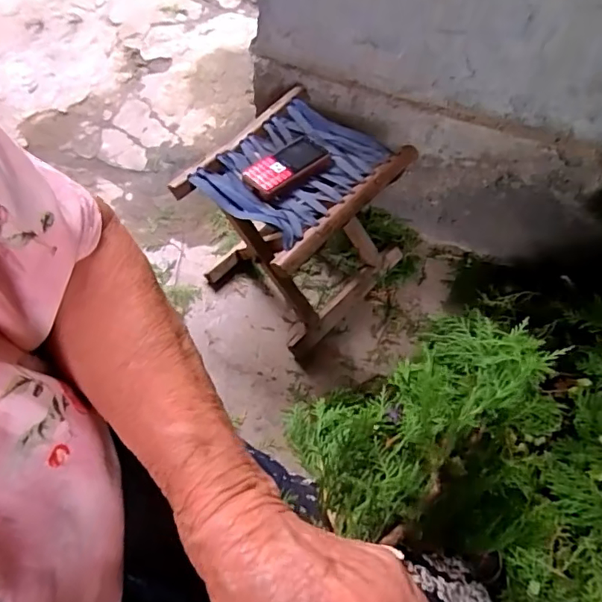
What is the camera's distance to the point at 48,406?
25.1 cm

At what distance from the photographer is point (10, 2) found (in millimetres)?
1309

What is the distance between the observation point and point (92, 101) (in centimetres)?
110.9

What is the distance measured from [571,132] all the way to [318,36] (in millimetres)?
377

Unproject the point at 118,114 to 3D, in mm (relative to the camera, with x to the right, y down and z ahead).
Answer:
(-398, -409, 1093)

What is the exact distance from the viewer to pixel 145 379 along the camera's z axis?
0.872 ft

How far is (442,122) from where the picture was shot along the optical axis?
2.441ft

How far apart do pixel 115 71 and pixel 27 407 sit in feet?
3.774

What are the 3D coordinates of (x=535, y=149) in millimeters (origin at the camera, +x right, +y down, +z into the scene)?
(322, -211, 710)

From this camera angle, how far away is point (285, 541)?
0.735 feet

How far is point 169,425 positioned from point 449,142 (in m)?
0.651

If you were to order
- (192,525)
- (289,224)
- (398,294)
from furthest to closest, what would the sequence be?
(398,294) → (289,224) → (192,525)

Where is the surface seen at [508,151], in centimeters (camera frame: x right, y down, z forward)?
(29.3, -21.4, 72.9)

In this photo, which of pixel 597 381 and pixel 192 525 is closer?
pixel 192 525

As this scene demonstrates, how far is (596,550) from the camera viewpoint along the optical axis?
598 millimetres

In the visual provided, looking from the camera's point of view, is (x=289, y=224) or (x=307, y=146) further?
(x=307, y=146)

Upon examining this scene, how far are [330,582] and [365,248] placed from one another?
68.8 cm

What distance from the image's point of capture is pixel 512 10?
601 mm

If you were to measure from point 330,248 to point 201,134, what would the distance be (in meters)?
0.401

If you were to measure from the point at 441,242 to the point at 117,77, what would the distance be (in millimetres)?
834

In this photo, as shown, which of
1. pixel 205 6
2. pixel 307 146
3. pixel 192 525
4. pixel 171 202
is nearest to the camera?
pixel 192 525

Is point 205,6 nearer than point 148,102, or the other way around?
point 148,102

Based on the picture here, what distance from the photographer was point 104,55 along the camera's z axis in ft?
3.951
